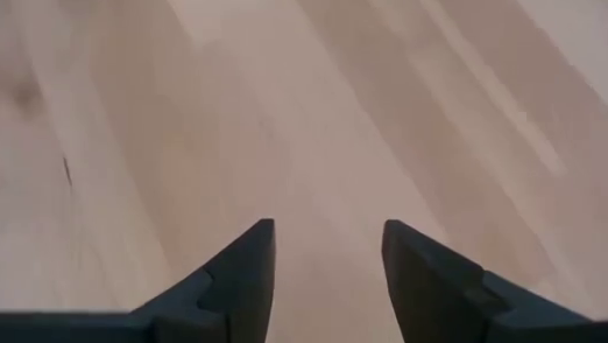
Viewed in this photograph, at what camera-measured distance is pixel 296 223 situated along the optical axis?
27.8 centimetres

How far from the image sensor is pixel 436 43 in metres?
0.30

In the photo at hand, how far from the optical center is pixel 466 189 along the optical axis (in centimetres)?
27.2

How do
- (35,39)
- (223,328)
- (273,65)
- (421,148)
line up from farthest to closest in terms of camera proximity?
(35,39), (273,65), (421,148), (223,328)

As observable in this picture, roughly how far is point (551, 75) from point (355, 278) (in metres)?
0.21

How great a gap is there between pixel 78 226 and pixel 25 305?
0.233 ft

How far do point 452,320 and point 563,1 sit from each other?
1.085 ft

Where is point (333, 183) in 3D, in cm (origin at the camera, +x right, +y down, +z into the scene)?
(2.2, 0.9, 28.3)

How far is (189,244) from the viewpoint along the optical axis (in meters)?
0.28

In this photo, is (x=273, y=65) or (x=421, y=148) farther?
(x=273, y=65)

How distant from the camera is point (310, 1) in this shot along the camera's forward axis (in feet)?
1.08

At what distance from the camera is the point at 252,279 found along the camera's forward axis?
0.08 meters

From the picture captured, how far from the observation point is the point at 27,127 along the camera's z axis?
32.7cm

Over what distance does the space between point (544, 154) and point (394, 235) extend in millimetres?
227

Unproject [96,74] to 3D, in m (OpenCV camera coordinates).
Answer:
(-0.189, -0.088, 0.335)

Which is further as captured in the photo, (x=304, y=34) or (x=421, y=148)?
(x=304, y=34)

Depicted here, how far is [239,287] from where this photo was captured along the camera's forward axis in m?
0.07

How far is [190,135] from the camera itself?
0.31 m

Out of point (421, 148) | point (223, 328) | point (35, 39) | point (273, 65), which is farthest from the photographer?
point (35, 39)

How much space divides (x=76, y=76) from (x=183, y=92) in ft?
0.35

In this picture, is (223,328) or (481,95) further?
(481,95)

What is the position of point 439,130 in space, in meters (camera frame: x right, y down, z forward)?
(0.101, -0.031, 0.286)

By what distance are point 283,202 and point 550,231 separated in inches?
7.28
